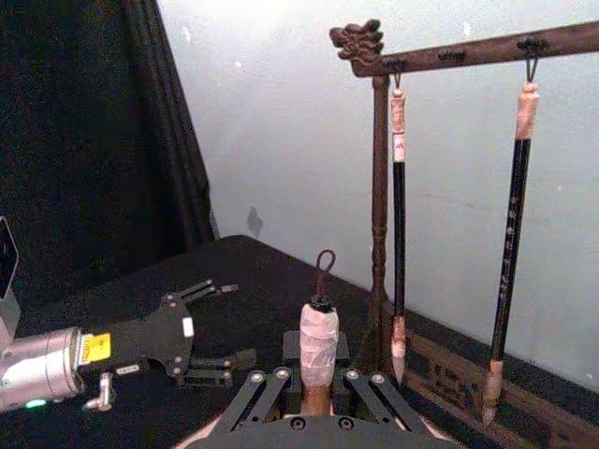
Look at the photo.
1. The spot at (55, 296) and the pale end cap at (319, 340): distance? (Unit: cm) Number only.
85.6
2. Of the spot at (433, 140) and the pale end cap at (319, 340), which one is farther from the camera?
spot at (433, 140)
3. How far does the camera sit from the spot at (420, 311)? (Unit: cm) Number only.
53.5
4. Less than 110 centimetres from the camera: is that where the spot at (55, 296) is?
yes
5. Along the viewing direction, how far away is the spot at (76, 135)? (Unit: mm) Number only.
761
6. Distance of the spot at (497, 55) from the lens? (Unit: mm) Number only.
201
